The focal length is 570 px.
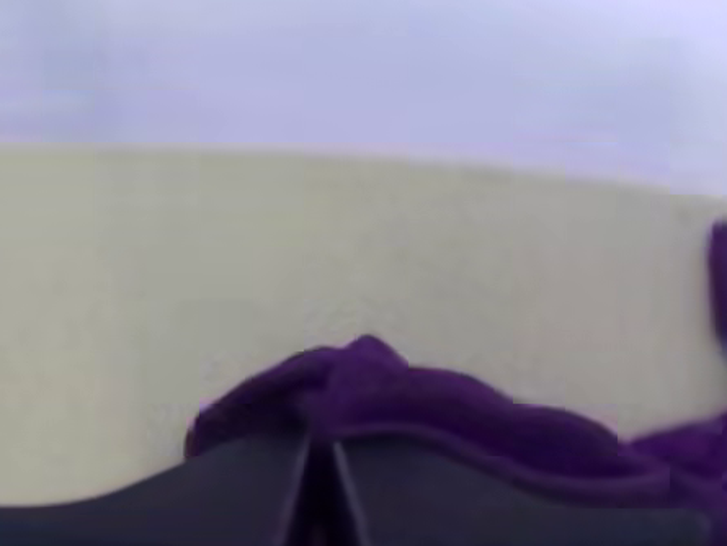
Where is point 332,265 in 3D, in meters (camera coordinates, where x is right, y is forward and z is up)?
(-0.023, 0.421, 0.006)

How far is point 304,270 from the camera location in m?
0.411

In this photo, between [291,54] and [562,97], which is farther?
[562,97]

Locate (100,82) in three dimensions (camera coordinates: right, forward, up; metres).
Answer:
(-0.253, 0.485, 0.188)

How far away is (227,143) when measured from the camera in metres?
0.598

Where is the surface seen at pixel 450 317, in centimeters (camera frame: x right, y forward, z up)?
(6.7, 43.1, -3.4)

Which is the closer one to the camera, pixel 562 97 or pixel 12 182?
pixel 12 182

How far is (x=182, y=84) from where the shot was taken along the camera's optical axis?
1.690ft

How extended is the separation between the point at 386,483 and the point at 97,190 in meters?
0.393

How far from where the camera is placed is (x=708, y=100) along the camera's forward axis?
683mm

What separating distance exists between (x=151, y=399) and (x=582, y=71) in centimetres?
57.8

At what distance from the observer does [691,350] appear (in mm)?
510

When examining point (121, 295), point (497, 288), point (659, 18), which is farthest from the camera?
point (659, 18)

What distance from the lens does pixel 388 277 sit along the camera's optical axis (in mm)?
432

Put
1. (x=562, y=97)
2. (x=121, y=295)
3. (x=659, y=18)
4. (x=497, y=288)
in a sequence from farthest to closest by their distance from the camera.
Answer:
(x=562, y=97) > (x=659, y=18) > (x=497, y=288) > (x=121, y=295)

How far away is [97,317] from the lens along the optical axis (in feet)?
1.112

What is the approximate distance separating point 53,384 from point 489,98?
53.4cm

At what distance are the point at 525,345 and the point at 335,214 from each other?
0.608 feet

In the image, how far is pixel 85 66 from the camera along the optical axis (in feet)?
1.518

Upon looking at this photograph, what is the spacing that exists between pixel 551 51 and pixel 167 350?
0.502m

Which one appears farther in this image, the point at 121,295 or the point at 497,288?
the point at 497,288

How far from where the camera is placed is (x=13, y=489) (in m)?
0.265

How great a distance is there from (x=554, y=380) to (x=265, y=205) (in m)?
0.269
